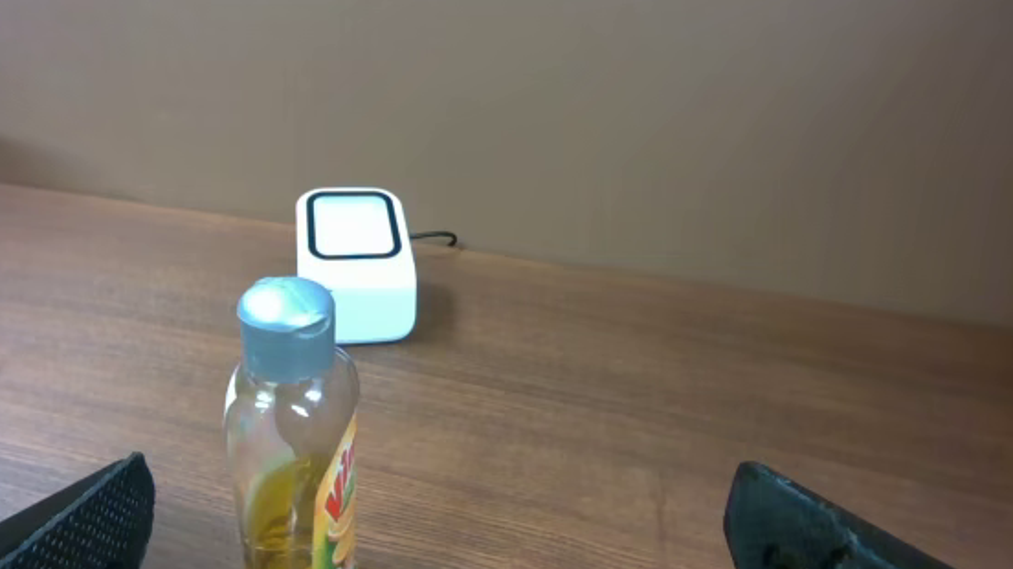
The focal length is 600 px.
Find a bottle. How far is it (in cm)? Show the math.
Pixel: (292, 410)
Edge pixels: (226, 441), (353, 440)
Span in the image = sqrt((353 - 226)^2 + (441 - 440)^2) = 127 px
Physical span ≈ 4.3 cm
Depth = focal length * physical span / span in the image = 600 * 4.3 / 127 = 20.3 cm
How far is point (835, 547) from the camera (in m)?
0.070
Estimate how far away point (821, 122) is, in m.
0.521
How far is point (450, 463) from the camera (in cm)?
35.4
